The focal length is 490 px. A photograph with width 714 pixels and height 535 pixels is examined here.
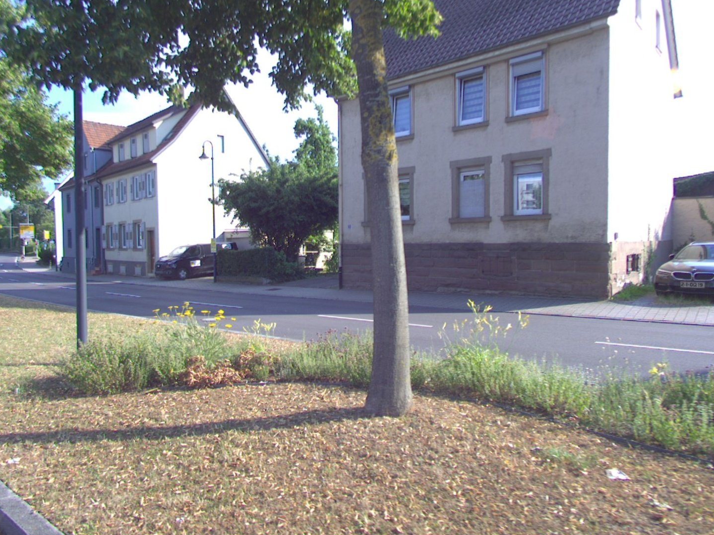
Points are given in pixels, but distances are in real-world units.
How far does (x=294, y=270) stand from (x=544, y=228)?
39.1 ft

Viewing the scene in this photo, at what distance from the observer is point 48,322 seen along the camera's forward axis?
396 inches

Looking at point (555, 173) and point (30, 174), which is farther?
point (555, 173)

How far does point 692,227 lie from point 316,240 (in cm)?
1708

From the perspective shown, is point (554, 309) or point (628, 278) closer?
point (554, 309)

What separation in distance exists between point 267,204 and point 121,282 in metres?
12.0

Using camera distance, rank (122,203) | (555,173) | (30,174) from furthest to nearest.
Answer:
(122,203) → (555,173) → (30,174)

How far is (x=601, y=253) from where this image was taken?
13529mm

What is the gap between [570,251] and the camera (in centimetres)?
1396

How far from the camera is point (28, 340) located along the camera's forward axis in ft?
26.1

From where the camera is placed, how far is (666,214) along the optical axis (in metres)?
19.6

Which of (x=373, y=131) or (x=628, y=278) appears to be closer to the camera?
(x=373, y=131)

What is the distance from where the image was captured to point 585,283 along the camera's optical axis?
13.8 metres

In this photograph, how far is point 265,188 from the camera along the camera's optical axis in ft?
75.7

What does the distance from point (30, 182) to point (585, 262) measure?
46.6 ft

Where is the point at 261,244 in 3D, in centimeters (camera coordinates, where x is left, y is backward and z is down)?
(506, -2577, -117)

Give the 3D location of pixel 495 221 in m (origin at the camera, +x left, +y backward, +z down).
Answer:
(-4.10, -15.24, -1.35)

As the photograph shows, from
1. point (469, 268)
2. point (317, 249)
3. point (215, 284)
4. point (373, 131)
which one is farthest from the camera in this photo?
point (317, 249)

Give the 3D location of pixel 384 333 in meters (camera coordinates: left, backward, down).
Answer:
(-0.49, -9.46, 1.20)

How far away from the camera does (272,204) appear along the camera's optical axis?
74.6 feet

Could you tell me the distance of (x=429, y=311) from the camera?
43.9ft

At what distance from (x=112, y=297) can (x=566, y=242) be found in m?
15.5

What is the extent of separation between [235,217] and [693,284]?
20.3m
